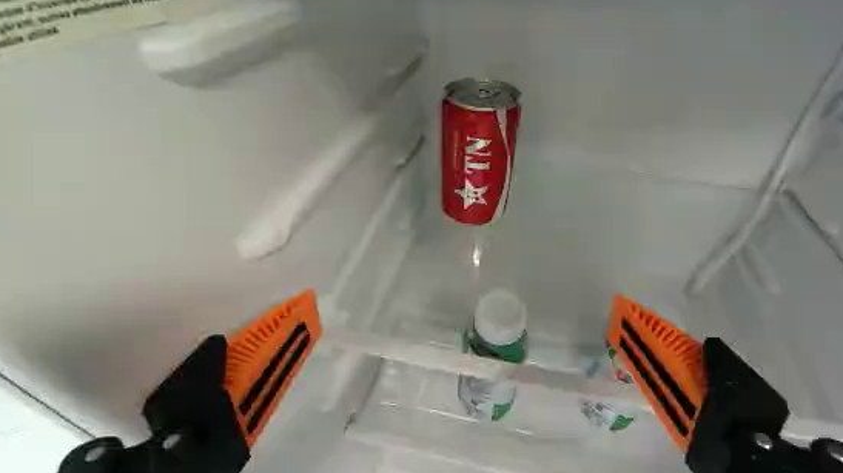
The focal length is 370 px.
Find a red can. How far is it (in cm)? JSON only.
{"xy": [480, 108], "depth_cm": 24.2}
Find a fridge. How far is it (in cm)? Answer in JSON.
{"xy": [219, 28], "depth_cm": 13.0}
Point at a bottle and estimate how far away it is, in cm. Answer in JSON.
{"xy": [497, 335], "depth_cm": 27.6}
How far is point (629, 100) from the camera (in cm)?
35.9
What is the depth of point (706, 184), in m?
0.391
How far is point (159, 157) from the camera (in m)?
0.120
